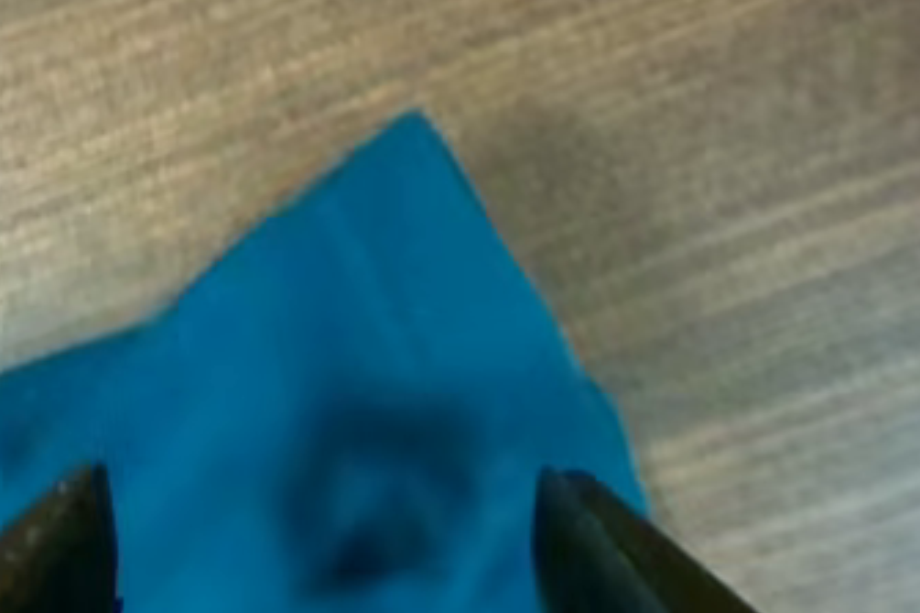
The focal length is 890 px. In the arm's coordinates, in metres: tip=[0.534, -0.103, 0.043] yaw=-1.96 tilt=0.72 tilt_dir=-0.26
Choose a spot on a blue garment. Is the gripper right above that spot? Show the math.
Blue garment: at (328, 416)
Spot straight below the gripper: (378, 488)
Gap right in the picture ≈ -0.009 m
Gap up in the picture ≈ 0.011 m
Picture right, in the arm's axes = (cos(yaw), sin(yaw)) = (cos(-1.96), sin(-1.96)) = (-0.379, -0.925)
Picture up, in the arm's axes = (-sin(yaw), cos(yaw)) = (0.925, -0.379)
Move = gap right * picture right + gap up * picture up = -0.009 * (-0.379, -0.925) + 0.011 * (0.925, -0.379) = (0.014, 0.004) m
New position = tip + move = (0.534, -0.103) + (0.014, 0.004) = (0.548, -0.099) m
Length of the move = sqrt(0.014^2 + 0.004^2) = 0.015 m
Lined up (within 0.02 m)? 0.015 < 0.02, so yes
